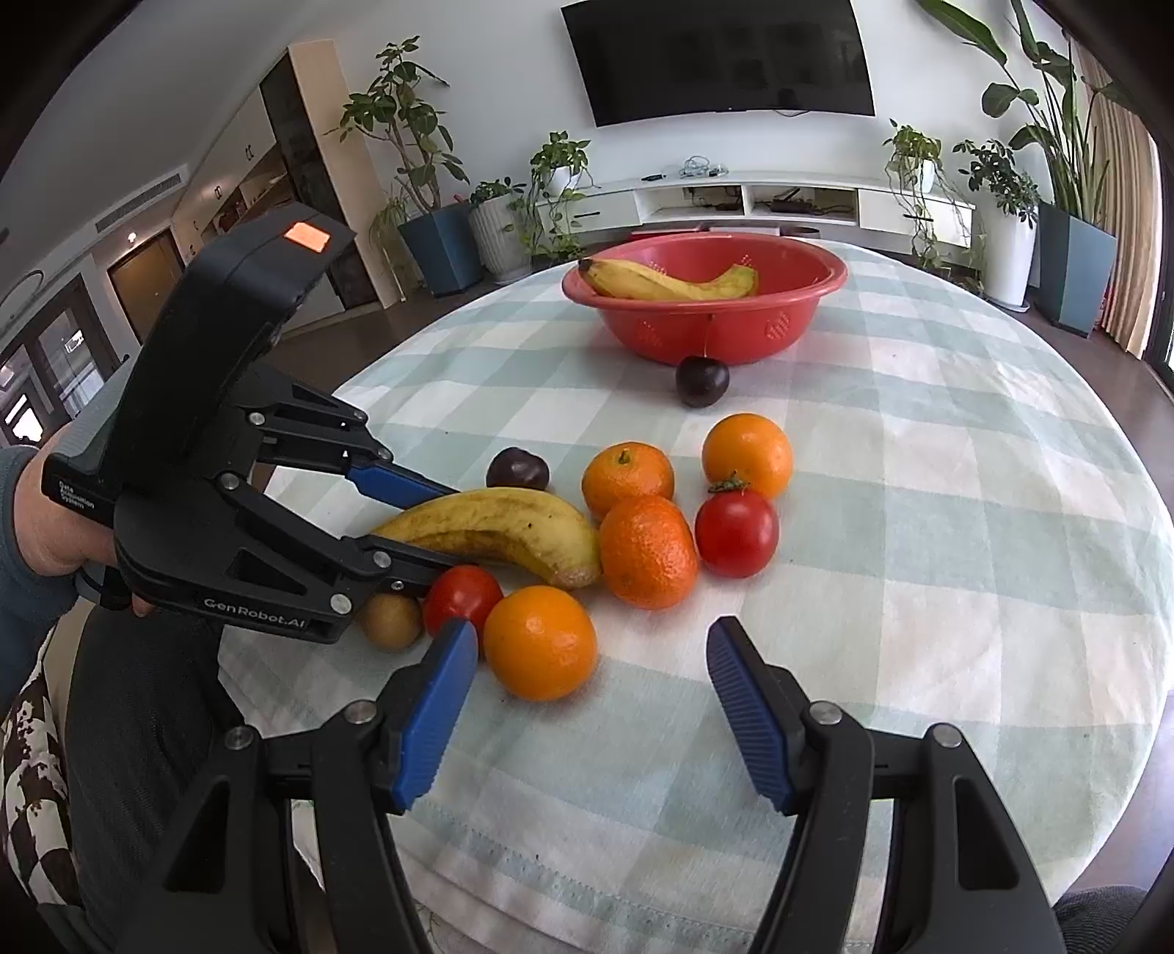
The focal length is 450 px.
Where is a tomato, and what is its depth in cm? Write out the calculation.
Pixel: (735, 528)
Edges: (732, 491), (742, 578)
Size in pixels = √((742 - 732)² + (578 - 491)²) = 88 px
Actual size ≈ 3.1 cm
Depth = focal length × actual size / size in pixels = 450 × 3.1 / 88 = 15.9 cm
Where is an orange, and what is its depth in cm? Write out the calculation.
Pixel: (540, 637)
Edges: (510, 595), (570, 692)
Size in pixels = √((570 - 510)² + (692 - 595)²) = 114 px
Actual size ≈ 3.6 cm
Depth = focal length × actual size / size in pixels = 450 × 3.6 / 114 = 14.2 cm
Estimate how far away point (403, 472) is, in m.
0.187
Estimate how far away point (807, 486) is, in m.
0.183
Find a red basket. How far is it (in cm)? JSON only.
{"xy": [797, 273], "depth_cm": 27.9}
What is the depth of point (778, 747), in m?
0.068
